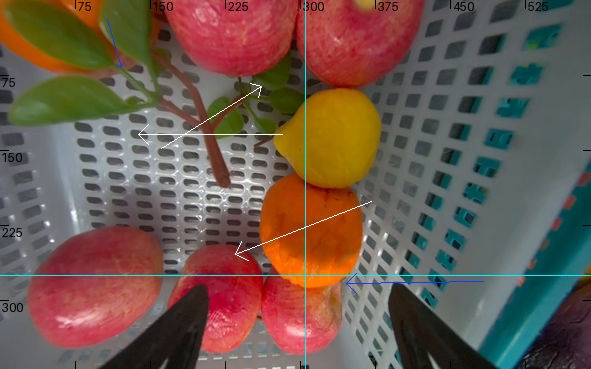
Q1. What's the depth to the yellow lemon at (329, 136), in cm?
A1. about 10.2 cm

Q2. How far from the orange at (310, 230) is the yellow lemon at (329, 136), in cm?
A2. about 4.6 cm

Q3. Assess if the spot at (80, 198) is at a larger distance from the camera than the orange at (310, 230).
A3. yes

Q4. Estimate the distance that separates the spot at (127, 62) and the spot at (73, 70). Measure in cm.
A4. about 1.8 cm

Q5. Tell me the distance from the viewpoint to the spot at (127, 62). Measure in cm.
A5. about 8.4 cm

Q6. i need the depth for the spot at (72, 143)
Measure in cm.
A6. about 13.3 cm

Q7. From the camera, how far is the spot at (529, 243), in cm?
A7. about 7.4 cm

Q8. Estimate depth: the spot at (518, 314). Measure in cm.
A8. about 9.3 cm

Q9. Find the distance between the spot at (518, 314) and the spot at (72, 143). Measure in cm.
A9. about 25.9 cm

